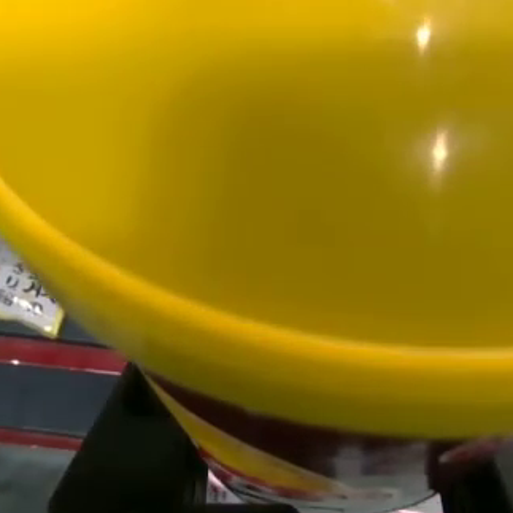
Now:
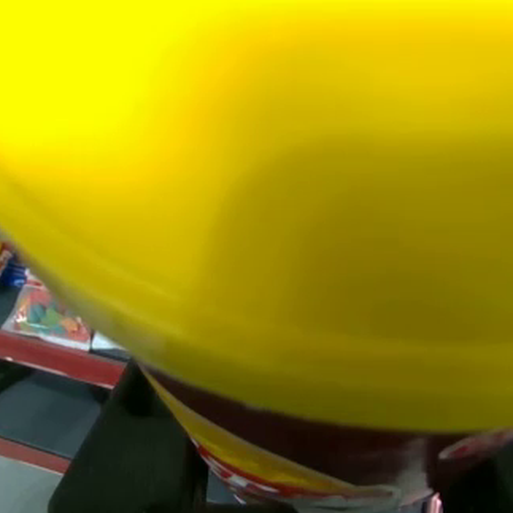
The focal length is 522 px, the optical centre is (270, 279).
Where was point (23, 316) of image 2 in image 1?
out of view
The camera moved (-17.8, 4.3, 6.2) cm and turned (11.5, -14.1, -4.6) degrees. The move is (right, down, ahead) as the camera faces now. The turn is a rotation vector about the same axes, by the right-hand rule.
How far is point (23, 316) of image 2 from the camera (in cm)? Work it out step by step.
In image 1: out of view, so can't triangulate
Depth by eye ≈ 70.5 cm
